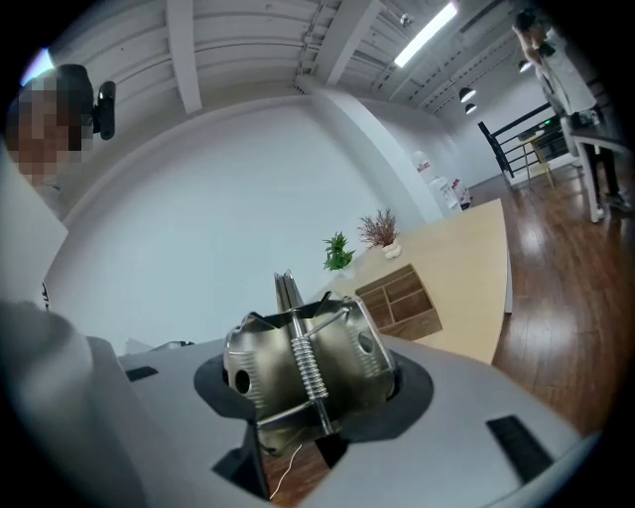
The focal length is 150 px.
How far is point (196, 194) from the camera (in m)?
0.891
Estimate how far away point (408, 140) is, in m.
2.021
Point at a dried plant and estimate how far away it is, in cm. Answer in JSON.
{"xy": [375, 231], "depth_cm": 75.8}
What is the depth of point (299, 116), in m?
1.306
